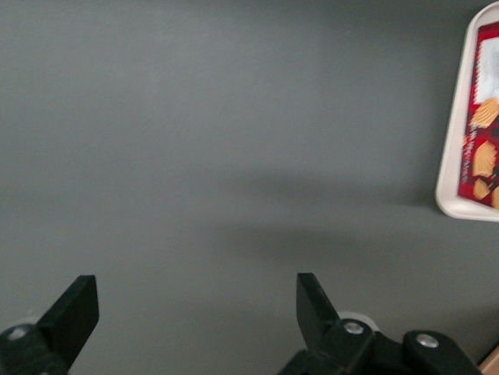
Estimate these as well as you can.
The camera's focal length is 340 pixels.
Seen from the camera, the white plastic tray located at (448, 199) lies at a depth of 45 centimeters.
